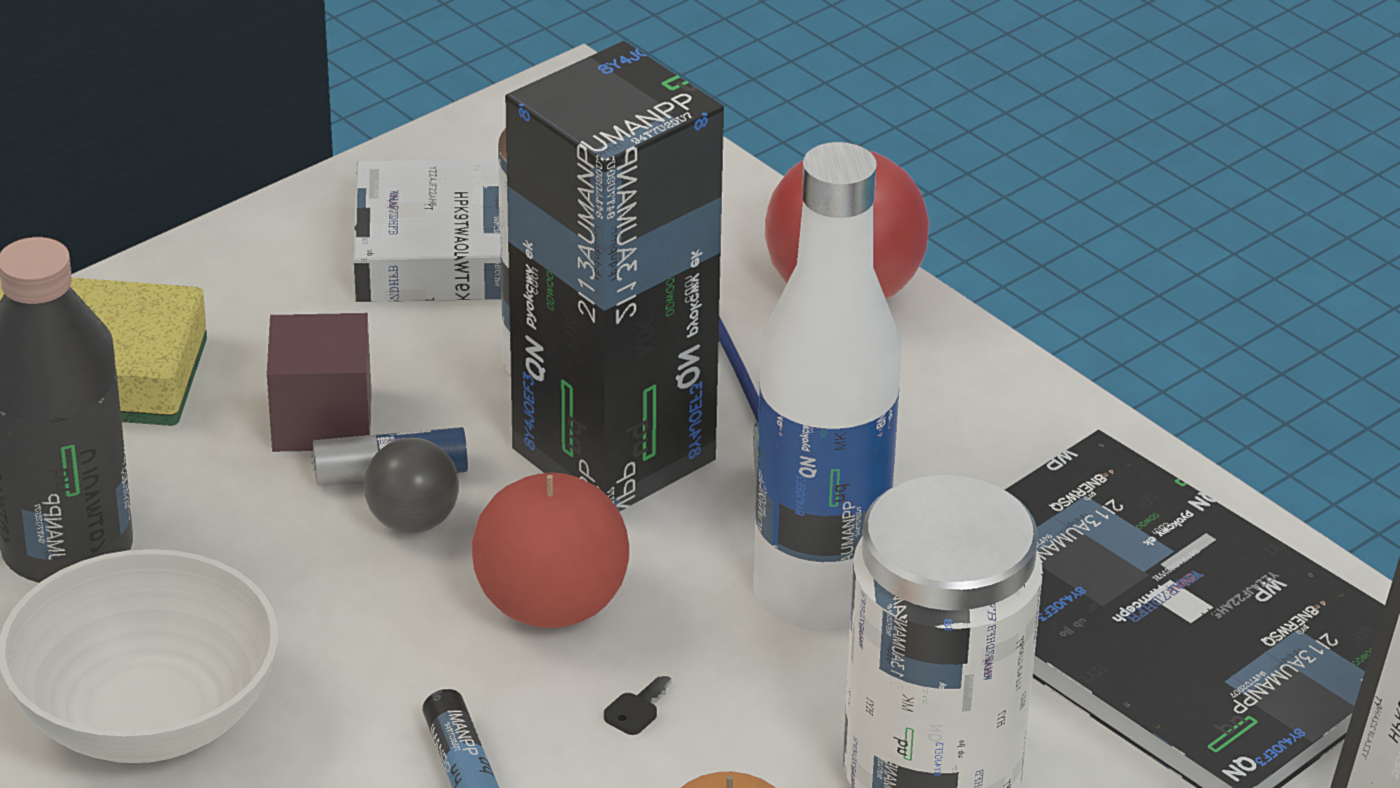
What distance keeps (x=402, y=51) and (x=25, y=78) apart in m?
1.13

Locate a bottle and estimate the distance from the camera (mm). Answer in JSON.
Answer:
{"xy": [57, 420], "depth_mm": 1621}

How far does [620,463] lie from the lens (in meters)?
1.71

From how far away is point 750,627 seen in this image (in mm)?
1663

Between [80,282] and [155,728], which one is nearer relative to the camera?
[155,728]

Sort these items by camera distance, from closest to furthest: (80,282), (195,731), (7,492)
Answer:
(195,731) < (7,492) < (80,282)

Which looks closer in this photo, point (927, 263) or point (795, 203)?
point (795, 203)

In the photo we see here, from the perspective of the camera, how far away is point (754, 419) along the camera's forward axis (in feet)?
5.84

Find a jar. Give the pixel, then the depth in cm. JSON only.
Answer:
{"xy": [942, 637], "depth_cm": 149.4}

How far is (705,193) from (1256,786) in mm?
351

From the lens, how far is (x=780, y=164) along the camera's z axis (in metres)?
3.12

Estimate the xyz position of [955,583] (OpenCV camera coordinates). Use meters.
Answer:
(0.101, 0.075, 1.482)

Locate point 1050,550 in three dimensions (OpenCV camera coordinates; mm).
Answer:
(157, 70, 1686)

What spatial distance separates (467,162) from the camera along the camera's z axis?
1.90 meters

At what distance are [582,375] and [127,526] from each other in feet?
0.71

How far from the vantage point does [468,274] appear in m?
1.84

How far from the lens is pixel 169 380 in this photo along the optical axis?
175.0cm

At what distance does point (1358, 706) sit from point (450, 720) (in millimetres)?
379

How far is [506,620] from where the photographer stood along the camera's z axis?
5.461 feet
